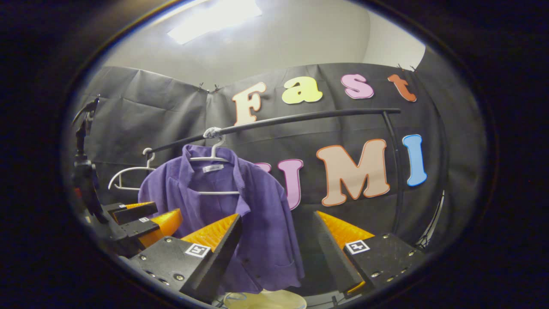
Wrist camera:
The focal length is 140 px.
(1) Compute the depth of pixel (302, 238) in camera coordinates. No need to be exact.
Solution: About 55 cm.
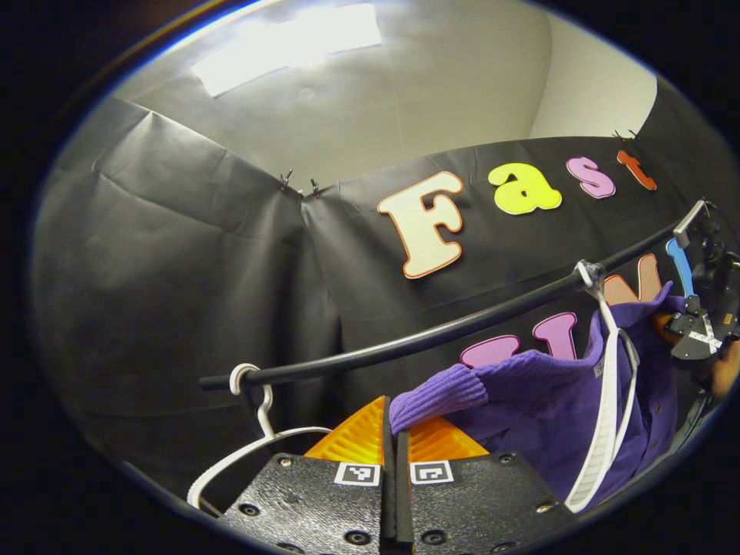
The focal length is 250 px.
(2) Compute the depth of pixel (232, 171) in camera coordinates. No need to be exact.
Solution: About 53 cm.
